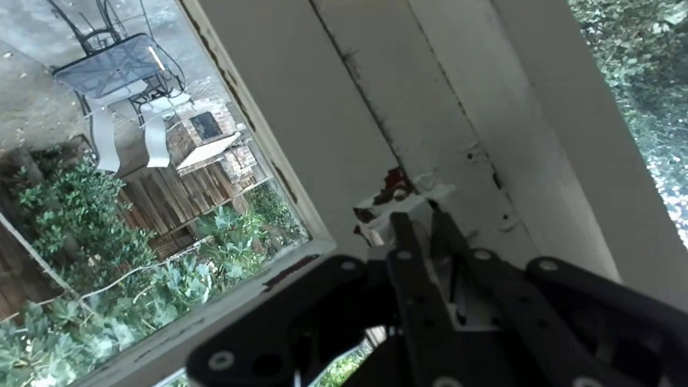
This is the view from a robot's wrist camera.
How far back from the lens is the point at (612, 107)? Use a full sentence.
The camera is separated from the point at (612, 107) by 164mm.
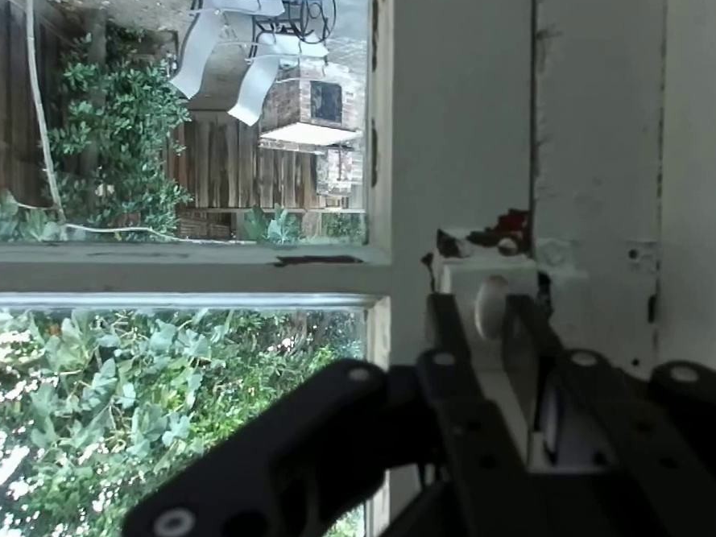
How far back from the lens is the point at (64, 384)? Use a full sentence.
The camera is separated from the point at (64, 384) by 3061mm.
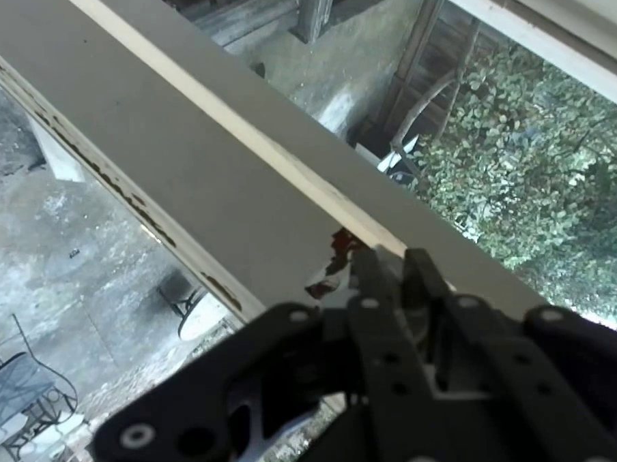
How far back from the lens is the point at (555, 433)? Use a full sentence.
The camera is separated from the point at (555, 433) by 77mm.
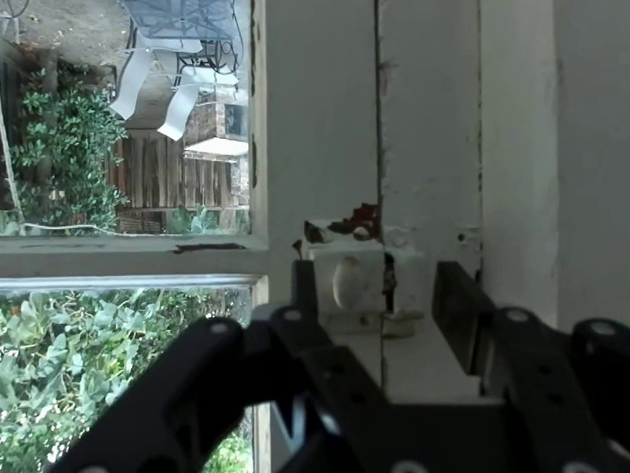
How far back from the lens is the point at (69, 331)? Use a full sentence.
The camera is separated from the point at (69, 331) by 2862mm.
